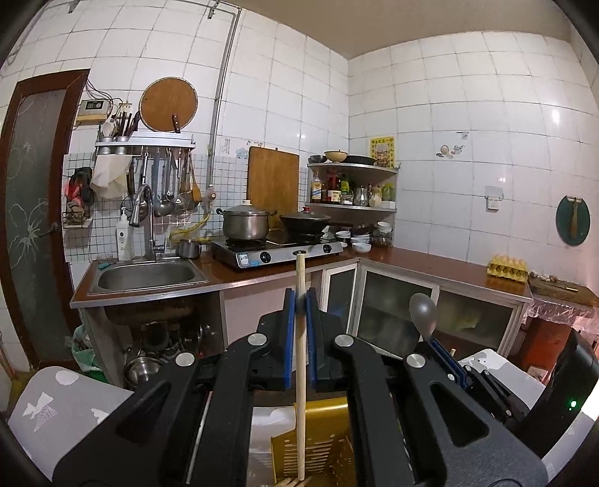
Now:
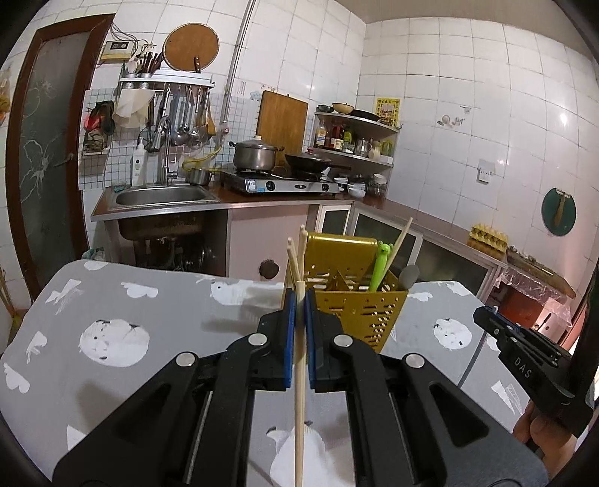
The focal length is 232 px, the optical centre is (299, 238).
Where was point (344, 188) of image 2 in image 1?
[348, 244]
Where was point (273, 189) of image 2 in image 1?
[269, 261]
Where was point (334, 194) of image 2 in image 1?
[337, 255]
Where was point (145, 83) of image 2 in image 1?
[122, 148]
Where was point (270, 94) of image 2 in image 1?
[257, 150]
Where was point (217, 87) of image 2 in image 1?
[199, 147]
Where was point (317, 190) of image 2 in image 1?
[318, 253]
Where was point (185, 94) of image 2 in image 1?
[166, 157]
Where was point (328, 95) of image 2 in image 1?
[319, 143]
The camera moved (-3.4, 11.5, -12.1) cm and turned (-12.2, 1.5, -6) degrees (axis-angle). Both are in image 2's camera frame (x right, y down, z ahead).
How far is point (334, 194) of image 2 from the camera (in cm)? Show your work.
Same point in image 1: (337, 255)
Lens distortion: small
With the camera's turn undone = (337, 255) rotated by (12.2, -1.5, 6) degrees = (332, 209)
Disparity in y = 209 - 194 = 15 px
Pixels from centre = 209 - 238 = -29 px
Depth = (focal length * move down - pixels from centre * move ahead) / disparity = (232 * 11.5 - (-29) * (-12.1)) / 15 = (2668 - 350.9) / 15 = 2317.1 / 15 = 154.5 cm
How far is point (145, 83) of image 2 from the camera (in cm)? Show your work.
Same point in image 1: (122, 148)
Lens distortion: too large to triangulate
Estimated depth ~ 84.0 cm
